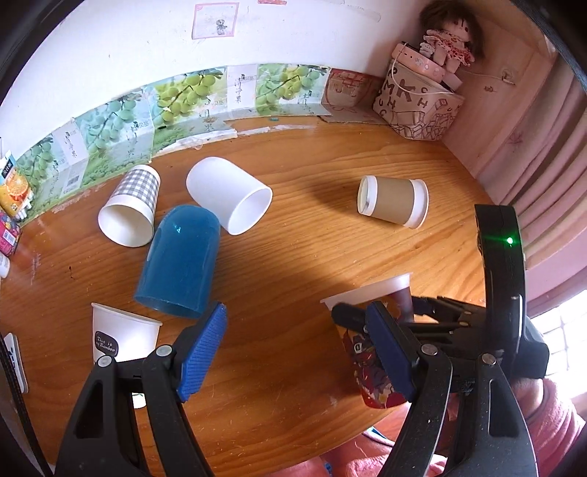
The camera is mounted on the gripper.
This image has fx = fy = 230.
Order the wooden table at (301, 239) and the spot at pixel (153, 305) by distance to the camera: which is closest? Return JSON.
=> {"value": "spot at pixel (153, 305)"}
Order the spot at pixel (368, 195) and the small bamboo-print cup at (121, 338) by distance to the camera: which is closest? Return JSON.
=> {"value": "small bamboo-print cup at (121, 338)"}
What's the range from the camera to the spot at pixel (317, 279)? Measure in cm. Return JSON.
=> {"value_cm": 24.3}
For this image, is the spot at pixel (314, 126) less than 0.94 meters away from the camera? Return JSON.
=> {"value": true}
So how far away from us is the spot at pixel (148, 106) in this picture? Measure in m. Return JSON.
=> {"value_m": 0.285}
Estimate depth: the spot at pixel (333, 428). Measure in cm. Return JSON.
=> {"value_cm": 16.6}
